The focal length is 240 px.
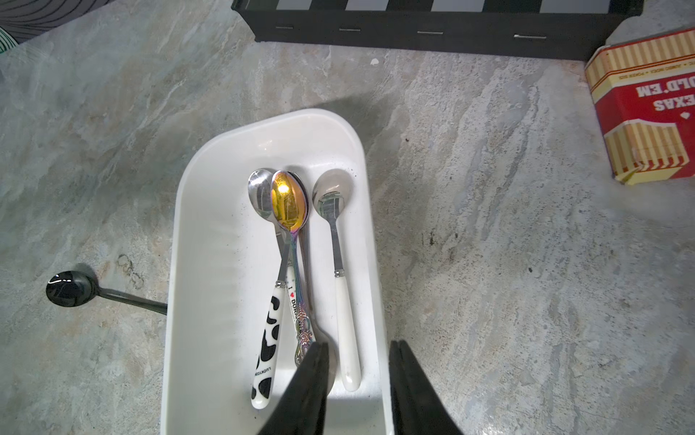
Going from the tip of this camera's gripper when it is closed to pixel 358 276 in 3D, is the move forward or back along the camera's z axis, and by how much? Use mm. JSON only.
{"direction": "forward", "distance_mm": 115}

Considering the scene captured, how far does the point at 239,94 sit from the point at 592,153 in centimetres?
34.3

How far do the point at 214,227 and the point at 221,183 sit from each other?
0.132 feet

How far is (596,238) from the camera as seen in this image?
17.3 centimetres

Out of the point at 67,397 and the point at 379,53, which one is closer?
the point at 379,53

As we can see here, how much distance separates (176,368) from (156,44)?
389mm

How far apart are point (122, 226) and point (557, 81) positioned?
47.2 cm

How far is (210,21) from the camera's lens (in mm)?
320

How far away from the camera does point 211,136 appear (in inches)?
11.32

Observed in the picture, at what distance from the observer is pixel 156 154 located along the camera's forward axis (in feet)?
1.00

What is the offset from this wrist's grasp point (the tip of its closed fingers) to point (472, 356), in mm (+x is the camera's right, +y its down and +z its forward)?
(88, 47, 84)

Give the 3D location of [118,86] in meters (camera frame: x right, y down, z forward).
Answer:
(-0.331, -0.169, 0.344)

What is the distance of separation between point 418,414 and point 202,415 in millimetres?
208

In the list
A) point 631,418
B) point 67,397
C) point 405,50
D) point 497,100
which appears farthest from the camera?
point 67,397

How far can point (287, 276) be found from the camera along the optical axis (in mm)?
222

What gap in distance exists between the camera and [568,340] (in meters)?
0.17

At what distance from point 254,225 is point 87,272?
23.7 cm

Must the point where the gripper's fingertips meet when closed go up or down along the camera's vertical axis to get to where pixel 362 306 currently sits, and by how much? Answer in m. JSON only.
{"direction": "down", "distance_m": 0.021}

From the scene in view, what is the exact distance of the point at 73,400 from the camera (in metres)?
0.27

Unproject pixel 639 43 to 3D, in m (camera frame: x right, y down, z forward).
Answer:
(0.207, -0.115, 0.175)

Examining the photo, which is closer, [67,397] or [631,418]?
[631,418]

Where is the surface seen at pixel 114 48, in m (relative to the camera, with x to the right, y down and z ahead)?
(-0.352, -0.228, 0.360)

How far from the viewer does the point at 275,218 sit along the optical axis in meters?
0.23

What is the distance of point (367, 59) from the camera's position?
9.91 inches

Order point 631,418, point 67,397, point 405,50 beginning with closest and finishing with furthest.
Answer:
1. point 631,418
2. point 405,50
3. point 67,397

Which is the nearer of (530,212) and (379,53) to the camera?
(530,212)

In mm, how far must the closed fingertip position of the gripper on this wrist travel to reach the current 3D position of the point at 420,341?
116
